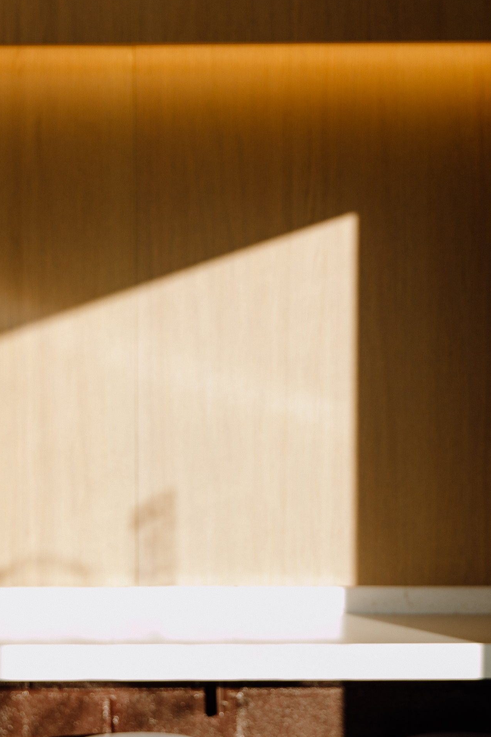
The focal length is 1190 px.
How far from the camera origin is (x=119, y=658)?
282cm

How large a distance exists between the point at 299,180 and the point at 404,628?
1.39 m

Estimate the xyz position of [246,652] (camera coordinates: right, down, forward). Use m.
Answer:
(0.00, 0.68, 2.82)

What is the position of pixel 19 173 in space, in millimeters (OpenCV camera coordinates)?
(-688, -590, 3719)

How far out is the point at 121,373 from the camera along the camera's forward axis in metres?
3.67

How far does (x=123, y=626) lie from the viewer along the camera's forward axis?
10.6 feet

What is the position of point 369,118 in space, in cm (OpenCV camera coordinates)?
(37, -75, 365)

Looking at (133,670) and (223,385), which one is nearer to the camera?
(133,670)

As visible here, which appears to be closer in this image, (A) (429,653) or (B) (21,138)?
(A) (429,653)

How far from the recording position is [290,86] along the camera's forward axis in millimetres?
3674

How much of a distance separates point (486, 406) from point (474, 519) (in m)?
0.34

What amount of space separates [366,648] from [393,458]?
890 millimetres

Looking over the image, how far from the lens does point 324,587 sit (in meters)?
3.59

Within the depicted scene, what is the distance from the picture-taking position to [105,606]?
3584mm

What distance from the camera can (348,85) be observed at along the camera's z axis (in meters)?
3.66

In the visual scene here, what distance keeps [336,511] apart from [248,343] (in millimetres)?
578

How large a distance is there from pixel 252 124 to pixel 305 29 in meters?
0.44

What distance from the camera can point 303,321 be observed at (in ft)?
12.0

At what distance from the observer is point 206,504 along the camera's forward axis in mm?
3629

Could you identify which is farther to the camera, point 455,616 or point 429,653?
point 455,616

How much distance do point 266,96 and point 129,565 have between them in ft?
4.86
